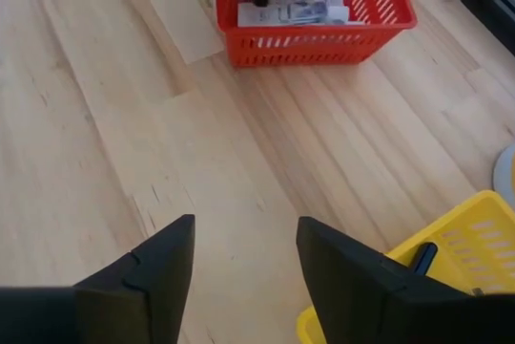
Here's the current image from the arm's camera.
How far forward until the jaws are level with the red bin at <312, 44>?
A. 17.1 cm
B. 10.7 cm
A
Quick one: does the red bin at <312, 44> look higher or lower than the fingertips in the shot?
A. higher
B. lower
A
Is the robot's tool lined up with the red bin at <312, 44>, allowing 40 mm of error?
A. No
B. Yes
A
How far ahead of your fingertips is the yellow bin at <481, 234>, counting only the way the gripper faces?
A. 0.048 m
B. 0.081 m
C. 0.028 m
B
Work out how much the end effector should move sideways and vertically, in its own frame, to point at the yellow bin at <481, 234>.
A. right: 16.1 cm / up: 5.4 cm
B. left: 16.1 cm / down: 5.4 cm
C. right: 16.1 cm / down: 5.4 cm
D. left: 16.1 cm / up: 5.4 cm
C
